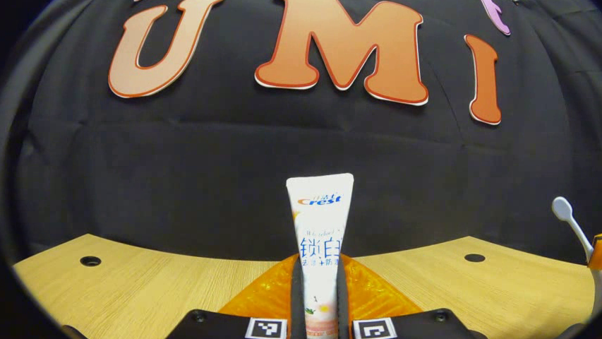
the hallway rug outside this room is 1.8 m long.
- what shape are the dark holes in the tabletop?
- round, looking like ovals from this angle
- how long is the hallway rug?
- the hallway rug is 1.8 m long.
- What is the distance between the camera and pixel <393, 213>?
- 49.2cm
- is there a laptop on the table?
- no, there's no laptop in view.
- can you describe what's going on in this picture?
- a gripper with orange and black parts is holding up a white crest tube in front of a light wood table. behind it hangs a black cloth with big orange-toned letters on it, and part of a white toothbrush-like thing pokes in at the right edge.
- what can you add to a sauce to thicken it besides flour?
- a cornstarch slurry
